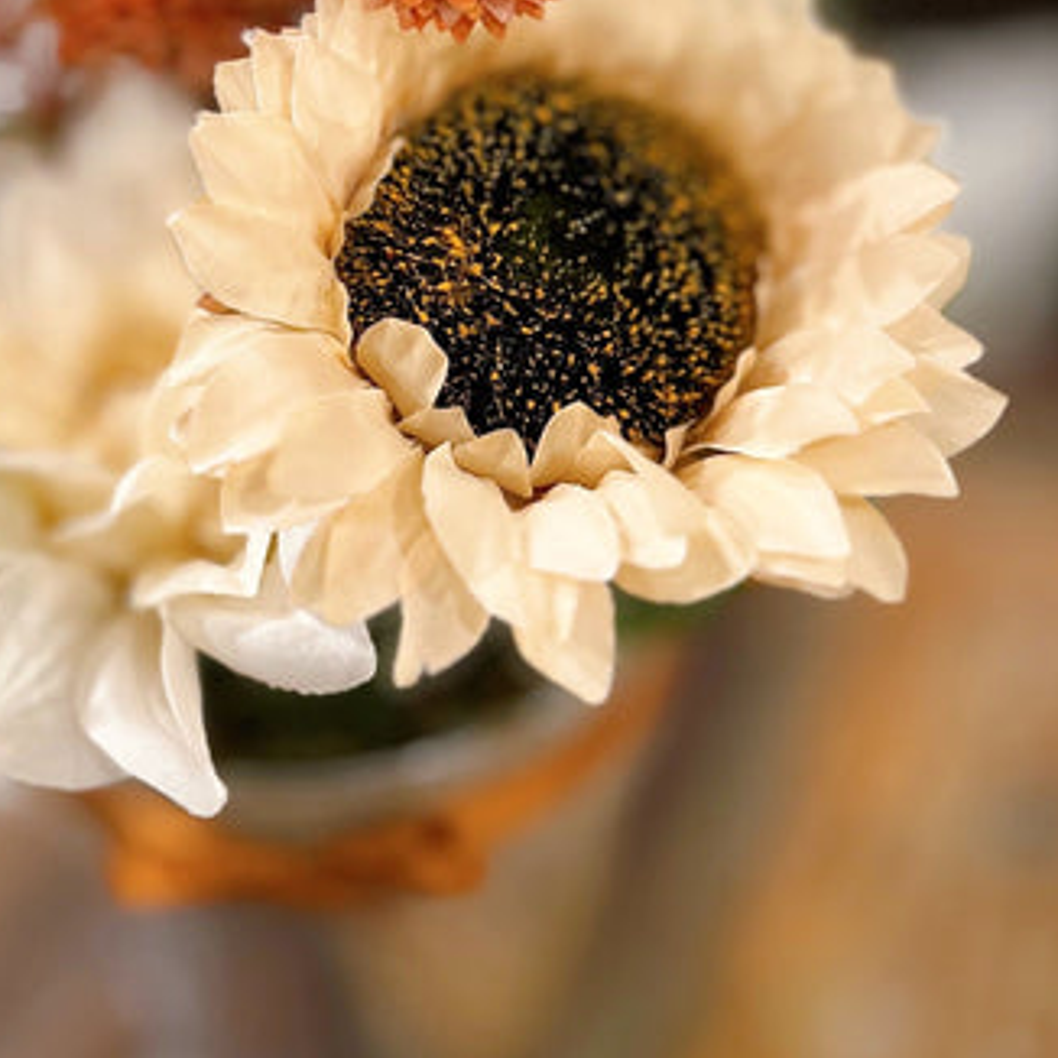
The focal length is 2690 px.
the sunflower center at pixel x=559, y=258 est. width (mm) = 55
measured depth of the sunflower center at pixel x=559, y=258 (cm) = 37.3
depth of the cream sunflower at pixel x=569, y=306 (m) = 0.369
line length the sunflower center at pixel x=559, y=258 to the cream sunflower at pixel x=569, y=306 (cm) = 0.8
